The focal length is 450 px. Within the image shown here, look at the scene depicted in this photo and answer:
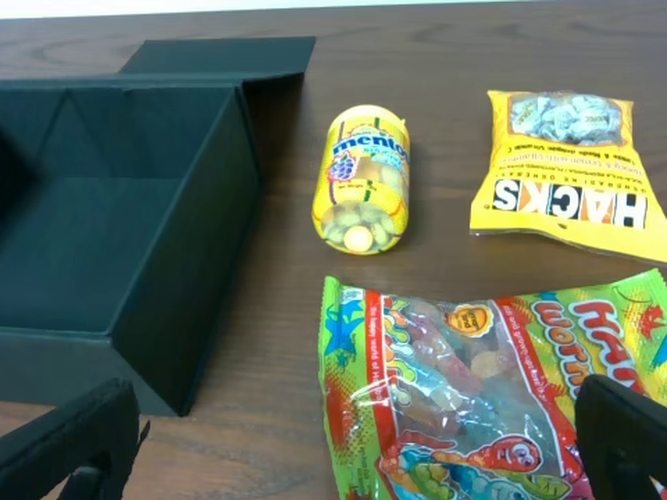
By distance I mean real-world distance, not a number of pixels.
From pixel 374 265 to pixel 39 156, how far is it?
0.27 meters

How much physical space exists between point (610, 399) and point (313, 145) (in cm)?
31.4

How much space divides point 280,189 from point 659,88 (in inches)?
13.40

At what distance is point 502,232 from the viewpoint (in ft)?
0.94

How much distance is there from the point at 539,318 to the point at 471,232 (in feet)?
0.26

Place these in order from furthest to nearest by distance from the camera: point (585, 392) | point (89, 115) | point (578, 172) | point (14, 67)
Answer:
point (14, 67), point (89, 115), point (578, 172), point (585, 392)

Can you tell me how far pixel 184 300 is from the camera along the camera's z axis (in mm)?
226

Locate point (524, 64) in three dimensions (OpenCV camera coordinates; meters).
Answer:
(0.183, -0.178, 0.422)

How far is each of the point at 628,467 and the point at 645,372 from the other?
156mm

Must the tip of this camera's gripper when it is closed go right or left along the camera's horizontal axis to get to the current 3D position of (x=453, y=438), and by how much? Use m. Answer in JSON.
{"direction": "right", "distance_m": 0.047}

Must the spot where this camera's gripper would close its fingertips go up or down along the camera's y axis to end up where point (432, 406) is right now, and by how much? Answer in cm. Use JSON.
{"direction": "down", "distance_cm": 3.4}

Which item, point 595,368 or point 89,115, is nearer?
point 595,368

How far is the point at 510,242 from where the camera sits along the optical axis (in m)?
0.28

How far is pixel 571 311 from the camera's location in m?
0.23

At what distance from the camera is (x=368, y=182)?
0.816 ft

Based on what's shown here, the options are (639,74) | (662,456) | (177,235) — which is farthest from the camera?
(639,74)

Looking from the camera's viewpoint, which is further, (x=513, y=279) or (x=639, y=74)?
(x=639, y=74)

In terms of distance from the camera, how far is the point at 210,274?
25.5cm

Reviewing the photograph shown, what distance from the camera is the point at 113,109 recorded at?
12.04 inches

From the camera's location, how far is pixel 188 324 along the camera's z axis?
23.1 cm

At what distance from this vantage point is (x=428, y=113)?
38.3cm

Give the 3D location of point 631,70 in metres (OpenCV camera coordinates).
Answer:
(0.275, -0.166, 0.400)

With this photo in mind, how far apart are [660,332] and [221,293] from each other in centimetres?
23.7

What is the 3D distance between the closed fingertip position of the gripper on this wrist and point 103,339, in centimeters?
11.5

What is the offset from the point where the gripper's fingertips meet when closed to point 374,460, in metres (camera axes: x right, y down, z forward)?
(0.014, 0.054, 0.093)

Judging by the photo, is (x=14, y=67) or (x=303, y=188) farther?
(x=14, y=67)

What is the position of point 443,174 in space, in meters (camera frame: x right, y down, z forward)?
(0.082, -0.056, 0.330)
